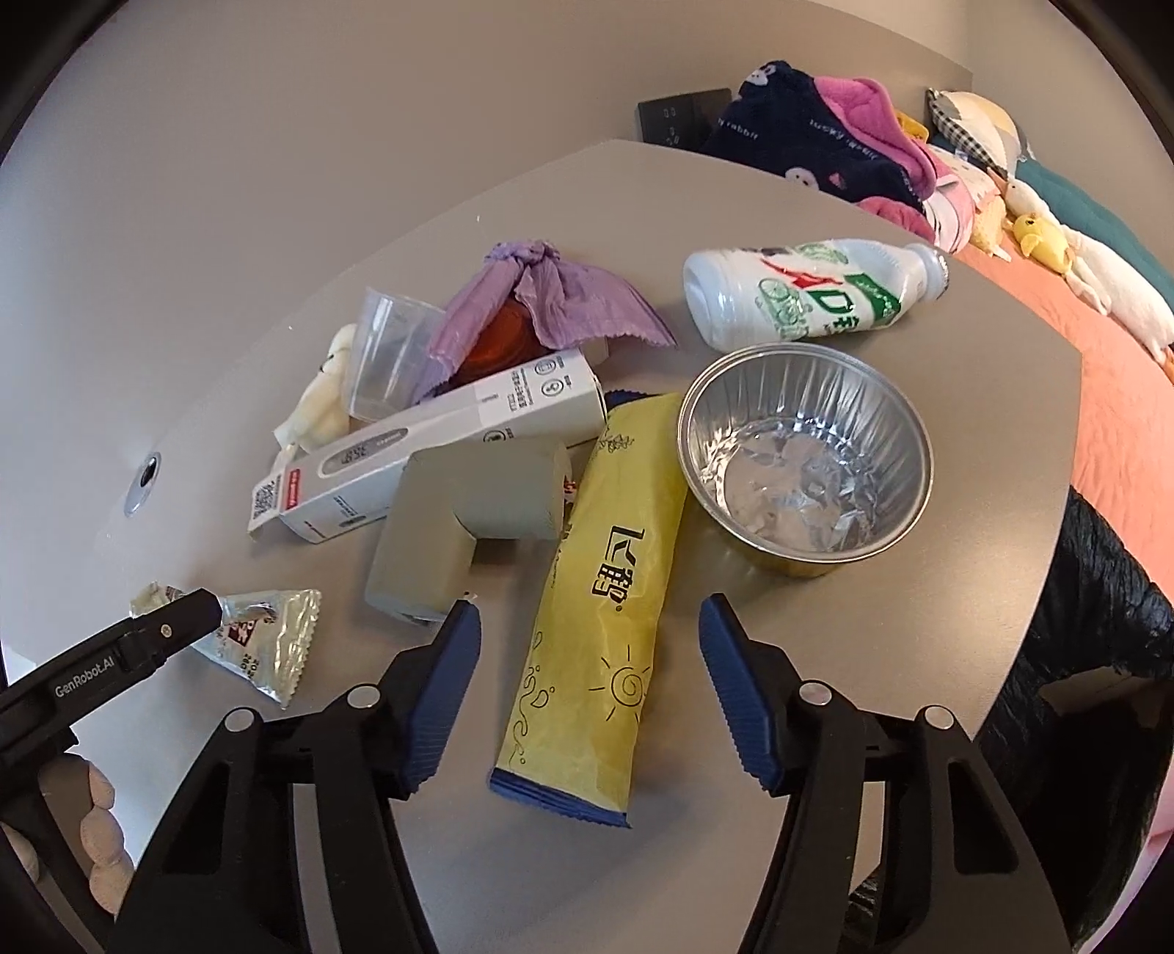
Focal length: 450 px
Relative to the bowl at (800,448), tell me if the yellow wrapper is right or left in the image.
Left
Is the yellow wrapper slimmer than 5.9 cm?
Yes
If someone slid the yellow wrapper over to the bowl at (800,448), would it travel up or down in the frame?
Up
